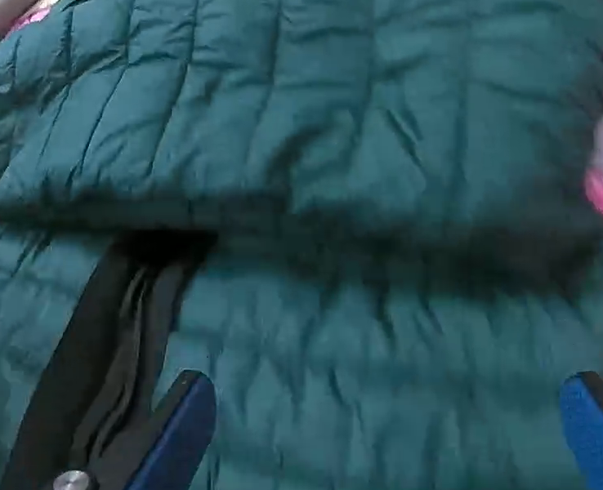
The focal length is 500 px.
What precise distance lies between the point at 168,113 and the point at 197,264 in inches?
2.99

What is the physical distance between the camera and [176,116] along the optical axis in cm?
23.3

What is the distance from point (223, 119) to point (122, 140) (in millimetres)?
55

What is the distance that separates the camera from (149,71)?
25.3cm

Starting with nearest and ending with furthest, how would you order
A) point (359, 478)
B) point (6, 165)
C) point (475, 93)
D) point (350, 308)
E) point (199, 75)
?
1. point (359, 478)
2. point (475, 93)
3. point (350, 308)
4. point (199, 75)
5. point (6, 165)

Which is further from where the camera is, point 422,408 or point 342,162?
point 342,162

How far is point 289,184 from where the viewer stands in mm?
208

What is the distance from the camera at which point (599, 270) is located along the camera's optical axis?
7.18 inches

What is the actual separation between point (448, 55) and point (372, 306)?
11.4 cm

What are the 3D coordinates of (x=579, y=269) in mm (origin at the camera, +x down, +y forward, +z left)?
(10, 187, -115)

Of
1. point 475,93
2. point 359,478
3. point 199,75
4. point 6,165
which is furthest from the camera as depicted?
point 6,165

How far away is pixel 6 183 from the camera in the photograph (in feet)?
0.907

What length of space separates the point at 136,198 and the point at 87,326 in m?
0.071

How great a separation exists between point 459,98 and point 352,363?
0.117 meters

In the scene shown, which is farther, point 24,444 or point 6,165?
point 6,165

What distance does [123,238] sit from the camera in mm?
268

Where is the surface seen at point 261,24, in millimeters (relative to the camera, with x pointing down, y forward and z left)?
(-112, 241, 23)

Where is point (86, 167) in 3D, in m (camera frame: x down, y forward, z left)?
(-0.039, 0.240, 0.111)

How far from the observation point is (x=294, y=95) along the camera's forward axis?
0.223 meters

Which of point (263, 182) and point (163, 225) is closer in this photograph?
point (263, 182)

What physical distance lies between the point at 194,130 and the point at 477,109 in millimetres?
126

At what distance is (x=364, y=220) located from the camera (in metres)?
0.198

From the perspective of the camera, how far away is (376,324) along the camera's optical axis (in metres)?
0.206
